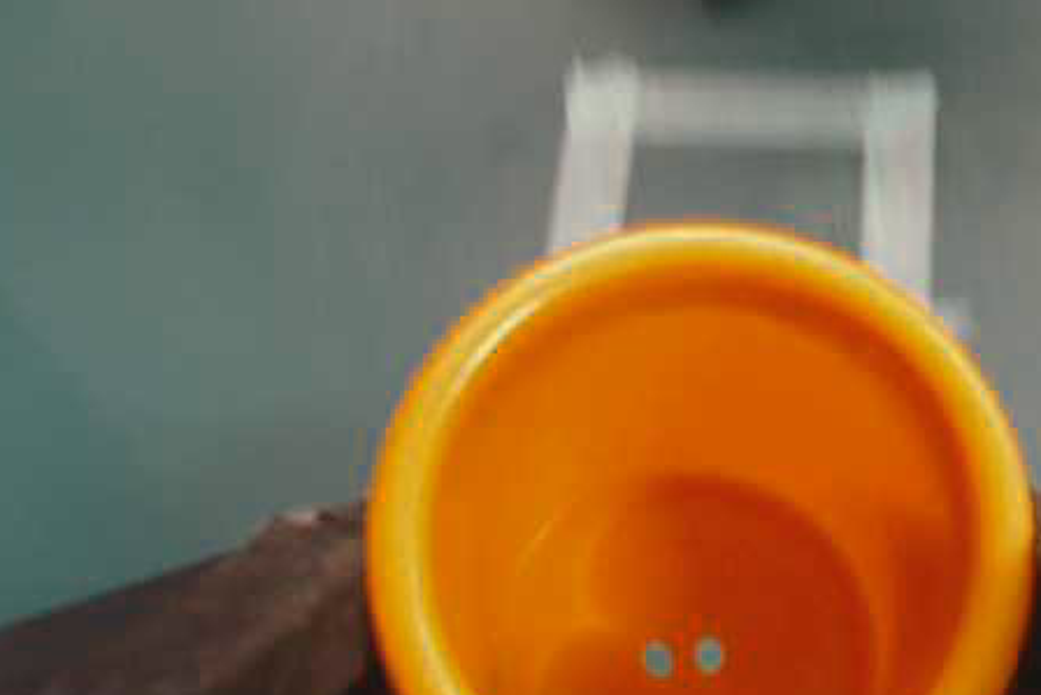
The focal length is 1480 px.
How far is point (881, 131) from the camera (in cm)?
24.7
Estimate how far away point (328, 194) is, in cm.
24.5
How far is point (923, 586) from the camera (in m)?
0.139
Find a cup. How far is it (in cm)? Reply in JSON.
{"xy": [700, 549], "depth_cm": 15.8}
